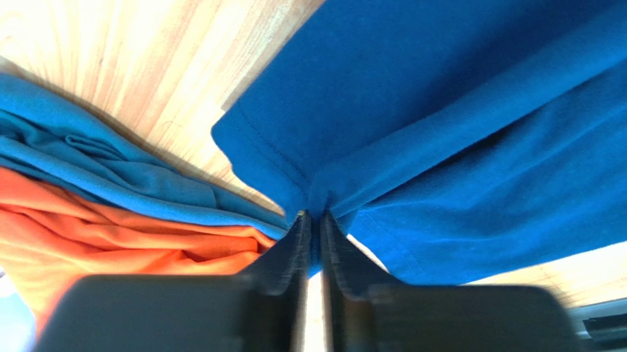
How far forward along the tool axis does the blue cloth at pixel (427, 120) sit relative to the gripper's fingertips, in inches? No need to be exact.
I'd say 1 inch.
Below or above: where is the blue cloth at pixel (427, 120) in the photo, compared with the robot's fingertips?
In the photo, the blue cloth at pixel (427, 120) is above the robot's fingertips.
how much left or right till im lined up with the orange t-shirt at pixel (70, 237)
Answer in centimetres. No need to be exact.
Probably 14 centimetres to the left.
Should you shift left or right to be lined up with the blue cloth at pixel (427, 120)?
Right, I think.
